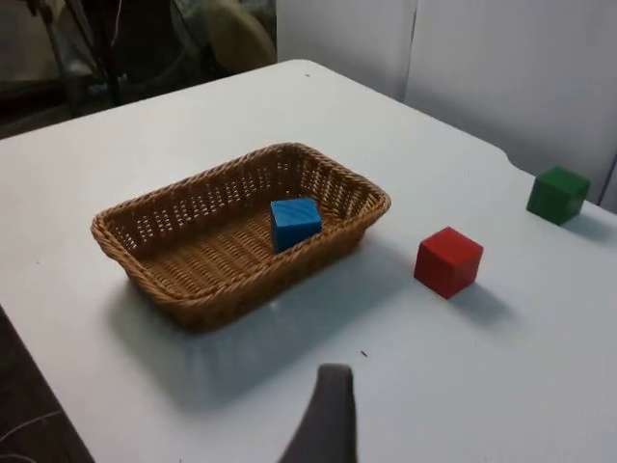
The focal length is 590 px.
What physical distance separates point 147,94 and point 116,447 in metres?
2.557

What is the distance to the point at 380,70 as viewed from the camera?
111.6cm

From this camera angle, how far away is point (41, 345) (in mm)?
567

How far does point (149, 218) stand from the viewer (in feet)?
2.180

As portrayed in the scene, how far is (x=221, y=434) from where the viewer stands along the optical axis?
0.494 meters

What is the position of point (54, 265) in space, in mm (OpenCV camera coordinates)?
(-282, 19, 661)

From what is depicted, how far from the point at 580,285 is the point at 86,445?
1.721 ft

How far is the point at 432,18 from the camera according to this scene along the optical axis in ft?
3.184

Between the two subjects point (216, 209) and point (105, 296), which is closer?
point (105, 296)

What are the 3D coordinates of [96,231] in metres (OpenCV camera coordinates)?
(-0.213, -0.017, 0.598)

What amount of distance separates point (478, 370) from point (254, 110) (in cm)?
61.4

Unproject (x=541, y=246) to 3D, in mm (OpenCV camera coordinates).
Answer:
(280, -2, 710)

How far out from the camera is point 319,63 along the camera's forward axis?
1.256 meters

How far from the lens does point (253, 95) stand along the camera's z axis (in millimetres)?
1039

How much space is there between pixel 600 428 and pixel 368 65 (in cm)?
81.9

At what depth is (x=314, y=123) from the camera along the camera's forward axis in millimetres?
960

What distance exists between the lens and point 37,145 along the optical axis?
2.874 feet

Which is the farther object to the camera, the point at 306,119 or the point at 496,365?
the point at 306,119

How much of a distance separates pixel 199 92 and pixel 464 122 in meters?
0.464

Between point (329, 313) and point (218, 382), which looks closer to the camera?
point (218, 382)

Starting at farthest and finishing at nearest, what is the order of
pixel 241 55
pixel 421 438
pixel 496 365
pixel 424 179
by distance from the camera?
pixel 241 55 > pixel 424 179 > pixel 496 365 > pixel 421 438

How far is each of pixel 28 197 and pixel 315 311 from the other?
422mm

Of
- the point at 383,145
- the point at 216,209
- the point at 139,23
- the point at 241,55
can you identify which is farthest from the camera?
the point at 139,23
